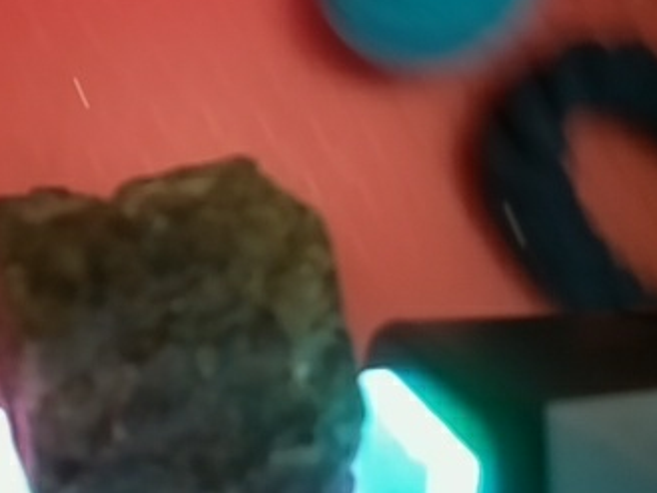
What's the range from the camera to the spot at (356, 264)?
0.142 m.

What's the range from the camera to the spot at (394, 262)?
0.143 m.

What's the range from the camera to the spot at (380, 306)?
0.143 m.

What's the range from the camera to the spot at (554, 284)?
0.140 m.

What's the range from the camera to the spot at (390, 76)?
0.139 m.

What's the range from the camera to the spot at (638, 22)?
0.149 m.

